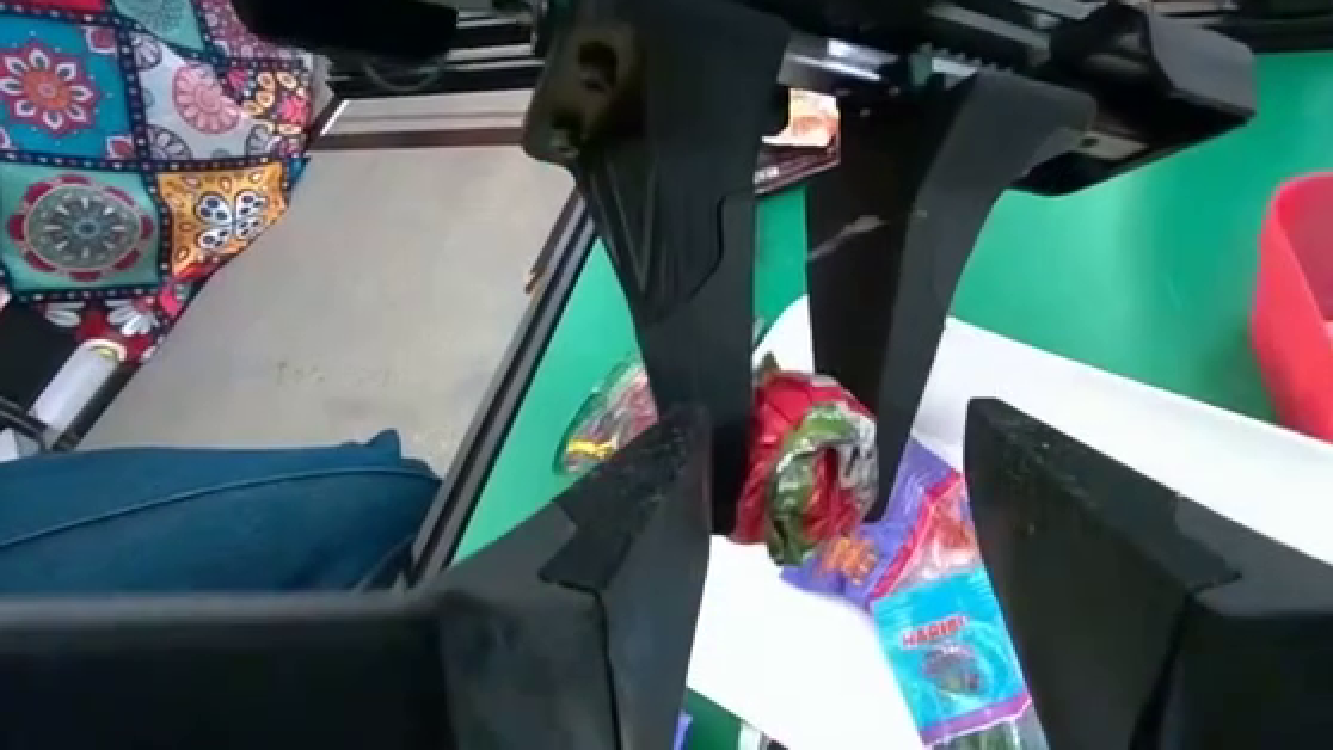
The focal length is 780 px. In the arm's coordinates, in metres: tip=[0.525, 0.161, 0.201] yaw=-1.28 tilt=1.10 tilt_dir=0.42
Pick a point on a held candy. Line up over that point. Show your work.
Held candy: at (801, 464)
Going straight down, the gripper lands at: (841, 487)
Gap right in the image ≈ -0.006 m
Gap up in the image ≈ 0.002 m
Image right, in the arm's axes = (cos(yaw), sin(yaw)) = (cos(-1.28), sin(-1.28)) = (0.287, -0.958)
Image up, in the arm's axes = (-sin(yaw), cos(yaw)) = (0.958, 0.287)
Move = gap right × image right + gap up × image up = -0.006 × (0.287, -0.958) + 0.002 × (0.958, 0.287) = (0.000, 0.006) m
Goal = tip + move = (0.525, 0.161) + (0.000, 0.006) = (0.525, 0.167) m
Length of the move = √(0.000² + 0.006²) = 0.006 m
Already lined up (within 0.02 m)? 0.006 < 0.02, so yes
